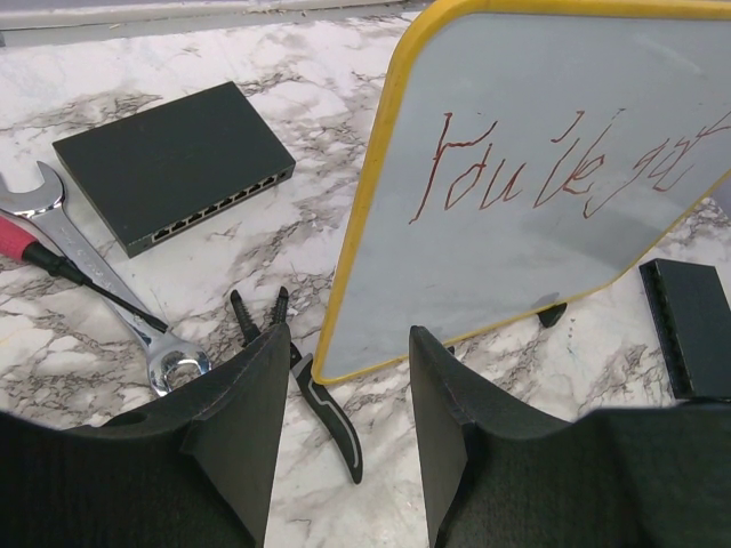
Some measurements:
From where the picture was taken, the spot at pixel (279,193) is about 40.9 cm away.
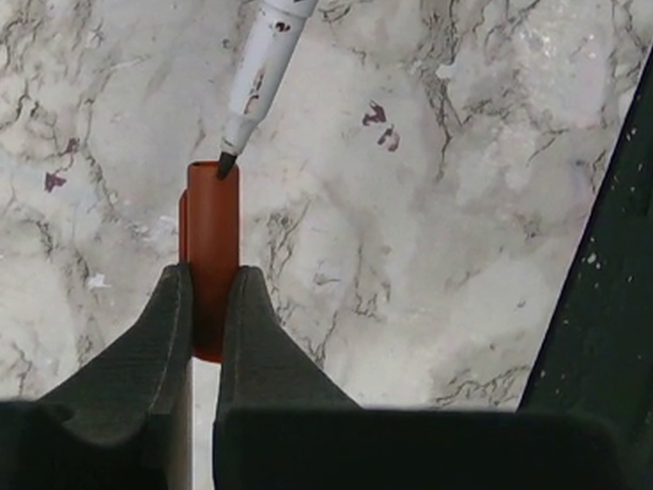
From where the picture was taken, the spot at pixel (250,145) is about 28.1 cm away.
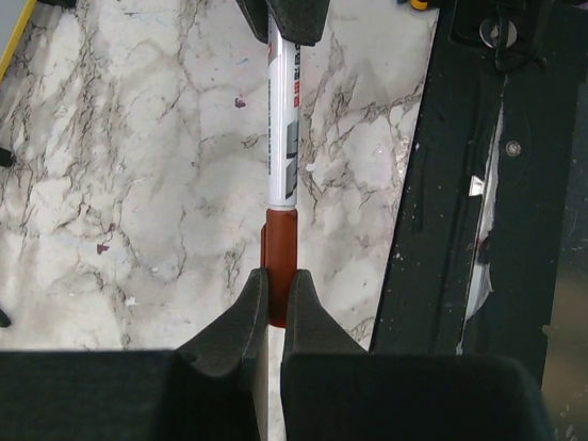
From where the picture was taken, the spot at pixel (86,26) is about 34.4 cm away.
